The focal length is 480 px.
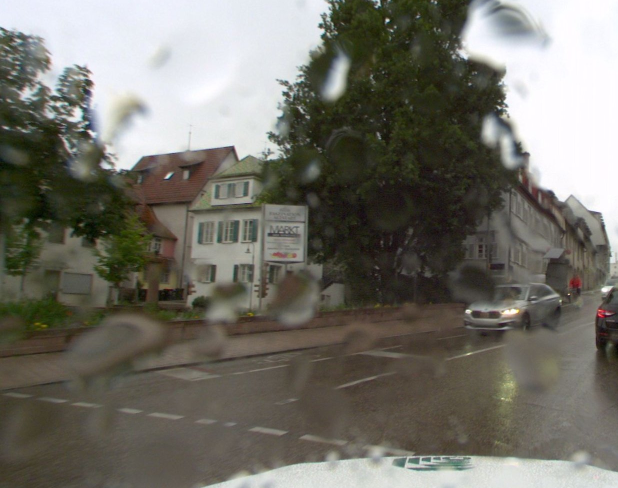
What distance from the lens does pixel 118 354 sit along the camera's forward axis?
35.5ft

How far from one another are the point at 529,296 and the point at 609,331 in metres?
5.38

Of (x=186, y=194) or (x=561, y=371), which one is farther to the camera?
(x=186, y=194)

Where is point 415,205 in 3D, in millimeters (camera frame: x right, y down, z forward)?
(4736, -1680, 20644)

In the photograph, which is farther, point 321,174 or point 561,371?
point 321,174

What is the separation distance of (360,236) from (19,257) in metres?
14.2

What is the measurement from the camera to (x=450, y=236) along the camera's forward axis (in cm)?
2265

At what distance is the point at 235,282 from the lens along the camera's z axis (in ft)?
125

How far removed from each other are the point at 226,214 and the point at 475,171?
24.1 m

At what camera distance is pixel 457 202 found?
62.6ft

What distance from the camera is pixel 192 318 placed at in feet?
46.8

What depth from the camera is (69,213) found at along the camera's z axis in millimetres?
13543

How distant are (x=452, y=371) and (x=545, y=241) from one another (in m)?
32.5

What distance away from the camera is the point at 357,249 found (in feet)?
70.1

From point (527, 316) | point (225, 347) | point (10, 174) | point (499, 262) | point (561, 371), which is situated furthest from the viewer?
point (499, 262)

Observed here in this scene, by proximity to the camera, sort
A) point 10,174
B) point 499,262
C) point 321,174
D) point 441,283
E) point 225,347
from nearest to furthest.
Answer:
point 225,347
point 10,174
point 321,174
point 441,283
point 499,262

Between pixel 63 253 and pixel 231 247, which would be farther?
pixel 231 247

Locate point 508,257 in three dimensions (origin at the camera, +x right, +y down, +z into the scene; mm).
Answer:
(11744, 769, 26546)

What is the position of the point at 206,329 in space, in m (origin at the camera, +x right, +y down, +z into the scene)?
(-2.40, 2.15, 13.09)

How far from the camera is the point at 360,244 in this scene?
21469 mm

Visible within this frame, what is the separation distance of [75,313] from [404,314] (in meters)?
9.79

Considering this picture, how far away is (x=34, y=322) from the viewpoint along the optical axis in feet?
40.1

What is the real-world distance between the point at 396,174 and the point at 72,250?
23.0m
